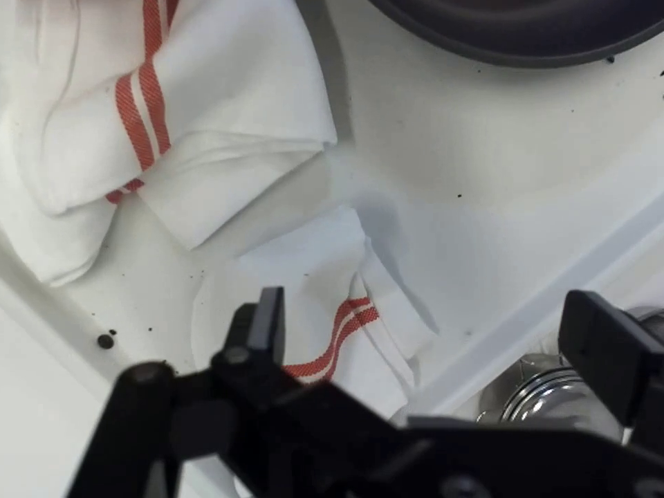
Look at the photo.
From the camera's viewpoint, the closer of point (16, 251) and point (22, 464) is point (16, 251).
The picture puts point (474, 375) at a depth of 36.6 centimetres.
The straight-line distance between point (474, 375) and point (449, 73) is 21.0 centimetres.
